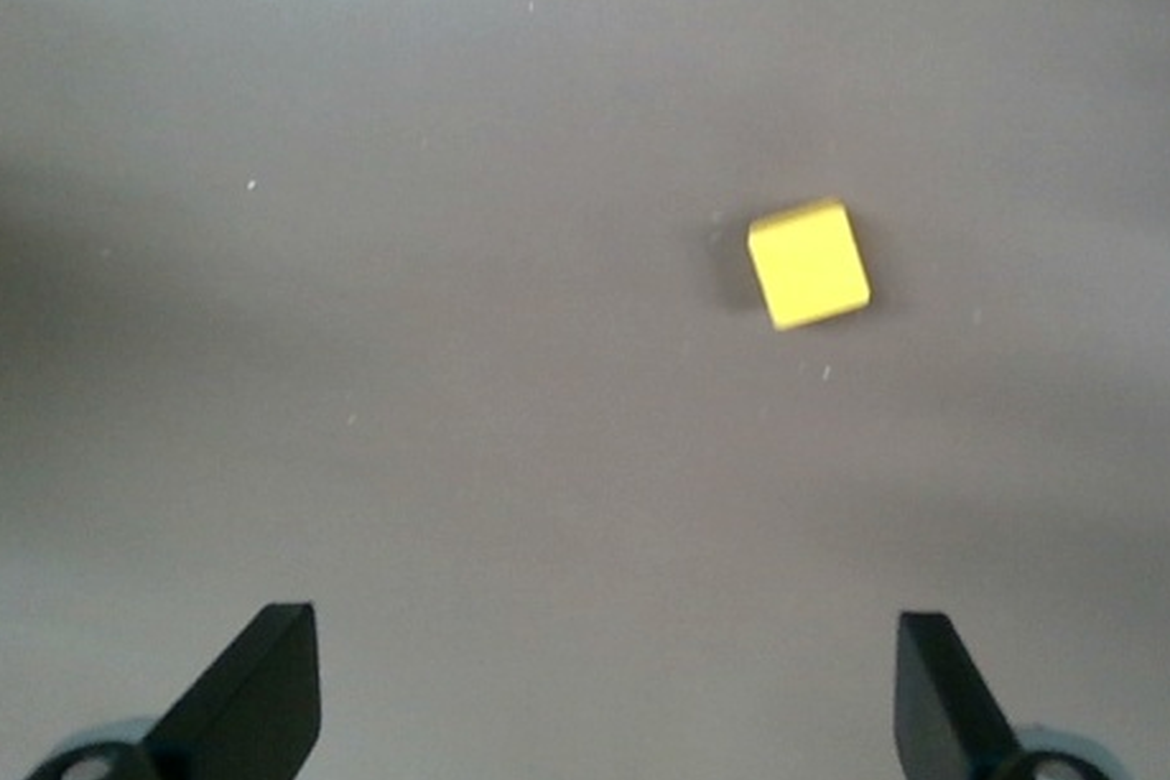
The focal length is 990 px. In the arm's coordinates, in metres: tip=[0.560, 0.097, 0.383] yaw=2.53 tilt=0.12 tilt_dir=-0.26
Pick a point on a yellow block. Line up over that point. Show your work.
Yellow block: pixel (804, 248)
Going straight down, the gripper lands at: (731, 275)
Gap right in the image ≈ 0.038 m
Gap up in the image ≈ 0.021 m
Image right, in the arm's axes = (cos(yaw), sin(yaw)) = (cos(2.53), sin(2.53)) = (-0.819, 0.574)
Image up, in the arm's axes = (-sin(yaw), cos(yaw)) = (-0.574, -0.819)
Move = gap right × image right + gap up × image up = 0.038 × (-0.819, 0.574) + 0.021 × (-0.574, -0.819) = (-0.043, 0.005) m
Target = tip + move = (0.560, 0.097) + (-0.043, 0.005) = (0.517, 0.102) m
Distance to move = √((-0.043)² + 0.005²) = 0.043 m
Already lined up (within 0.02 m)? 0.043 ≥ 0.02, so no
